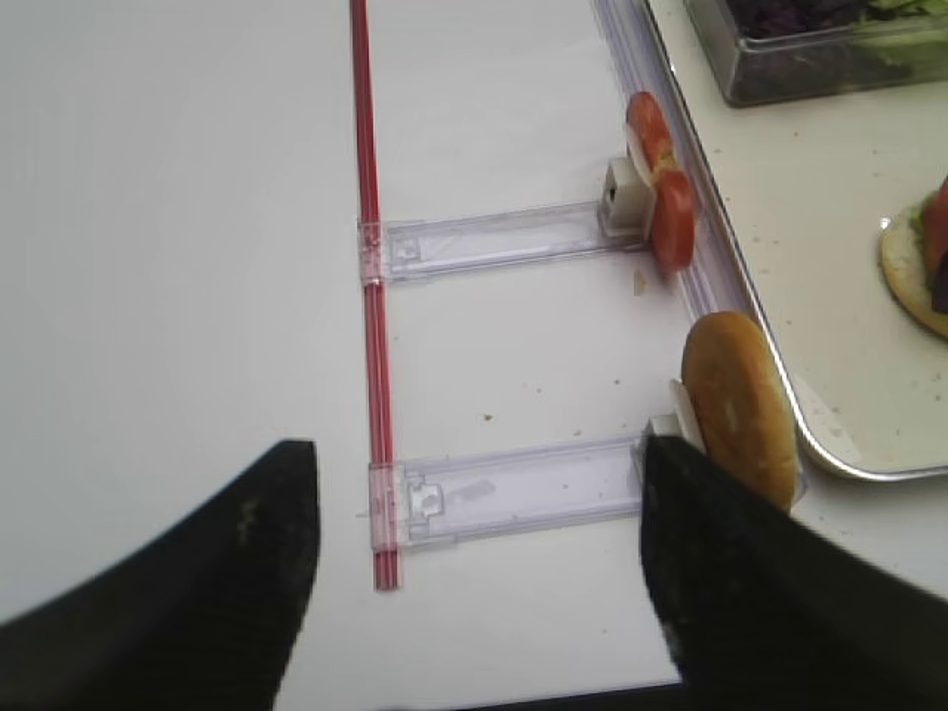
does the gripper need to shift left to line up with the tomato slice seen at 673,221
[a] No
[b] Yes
[a]
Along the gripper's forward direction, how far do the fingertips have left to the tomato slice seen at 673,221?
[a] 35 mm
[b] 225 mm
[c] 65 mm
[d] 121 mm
[b]
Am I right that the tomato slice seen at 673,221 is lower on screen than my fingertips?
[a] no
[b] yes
[a]
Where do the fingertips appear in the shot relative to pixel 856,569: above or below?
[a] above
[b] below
[a]
